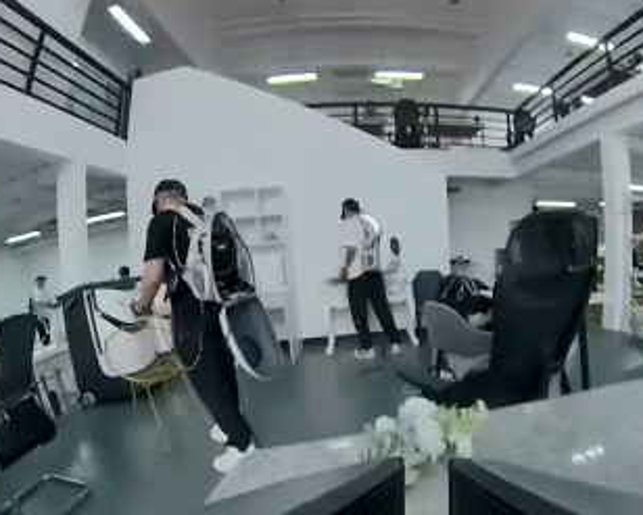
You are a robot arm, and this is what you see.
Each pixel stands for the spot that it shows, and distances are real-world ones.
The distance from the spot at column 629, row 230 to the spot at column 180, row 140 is 5.06 metres.
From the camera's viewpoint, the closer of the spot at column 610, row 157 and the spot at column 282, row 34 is the spot at column 610, row 157.
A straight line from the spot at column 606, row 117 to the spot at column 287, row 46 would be 5.33 metres long.
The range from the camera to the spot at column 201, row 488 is 1.39 metres.
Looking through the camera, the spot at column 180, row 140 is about 3.60 metres away.
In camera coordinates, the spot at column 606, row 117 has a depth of 2.51 metres.
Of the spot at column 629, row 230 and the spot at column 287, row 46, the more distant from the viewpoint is the spot at column 287, row 46.
